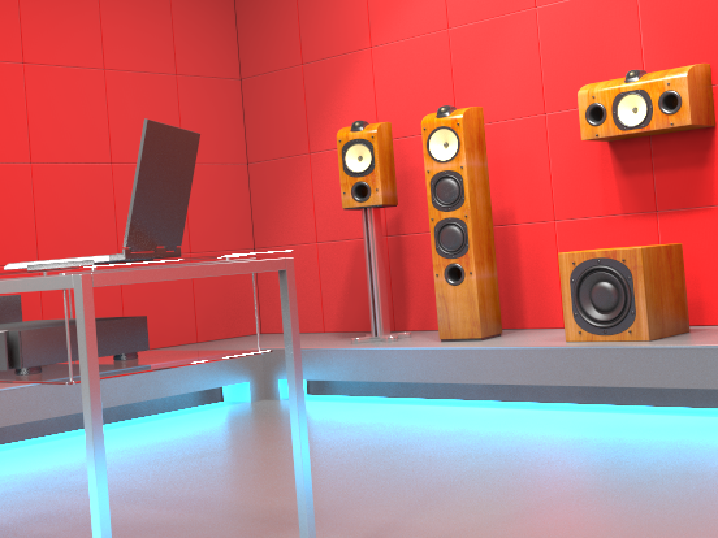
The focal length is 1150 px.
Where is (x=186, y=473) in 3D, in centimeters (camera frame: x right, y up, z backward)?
(-56, -67, -376)

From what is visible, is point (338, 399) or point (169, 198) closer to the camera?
point (169, 198)

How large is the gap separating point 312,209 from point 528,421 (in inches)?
94.6

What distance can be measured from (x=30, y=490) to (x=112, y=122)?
9.12 ft

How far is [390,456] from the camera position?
382cm

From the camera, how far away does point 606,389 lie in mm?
4658

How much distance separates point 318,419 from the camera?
4.82 meters

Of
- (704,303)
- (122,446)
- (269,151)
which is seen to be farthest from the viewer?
(269,151)

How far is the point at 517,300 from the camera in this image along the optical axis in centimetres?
560

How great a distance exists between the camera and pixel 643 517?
2792mm

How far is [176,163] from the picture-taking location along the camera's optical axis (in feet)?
8.13

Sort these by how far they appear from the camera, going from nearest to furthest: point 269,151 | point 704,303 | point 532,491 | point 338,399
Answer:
point 532,491
point 704,303
point 338,399
point 269,151

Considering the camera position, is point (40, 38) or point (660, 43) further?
point (40, 38)

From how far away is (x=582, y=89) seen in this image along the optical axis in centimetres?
507

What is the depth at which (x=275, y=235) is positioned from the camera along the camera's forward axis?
662 centimetres

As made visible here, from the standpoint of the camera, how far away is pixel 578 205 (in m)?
5.35

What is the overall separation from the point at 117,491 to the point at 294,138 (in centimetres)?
329

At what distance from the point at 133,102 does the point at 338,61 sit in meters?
1.13

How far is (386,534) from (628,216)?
9.18ft

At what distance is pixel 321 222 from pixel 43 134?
5.27ft

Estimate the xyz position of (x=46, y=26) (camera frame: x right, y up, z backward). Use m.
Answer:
(-1.58, 1.23, -5.69)

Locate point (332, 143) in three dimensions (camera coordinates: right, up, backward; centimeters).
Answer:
(-15, 69, -629)

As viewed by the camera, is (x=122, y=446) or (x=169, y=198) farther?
(x=122, y=446)
